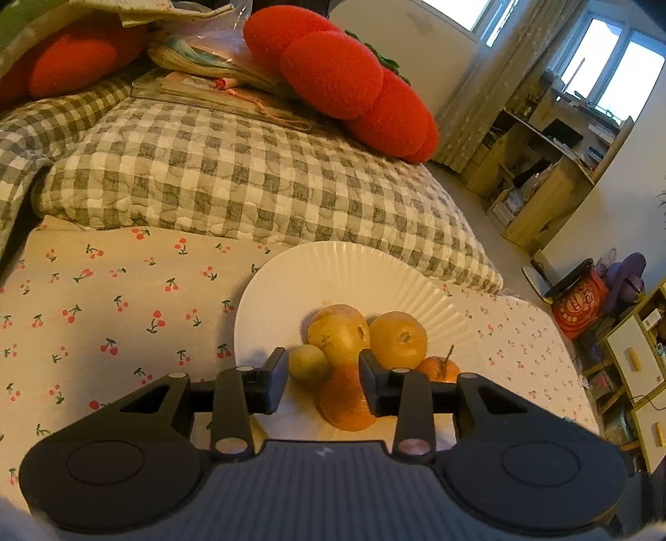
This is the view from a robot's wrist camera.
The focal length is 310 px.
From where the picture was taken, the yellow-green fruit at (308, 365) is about 18.5 centimetres away.
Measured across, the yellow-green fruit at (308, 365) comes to 2.8 centimetres.
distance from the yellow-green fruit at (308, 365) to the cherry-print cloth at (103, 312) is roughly 15.5 centimetres
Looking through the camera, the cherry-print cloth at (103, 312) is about 18.5 centimetres away.
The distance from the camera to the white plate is 24.6 centimetres.
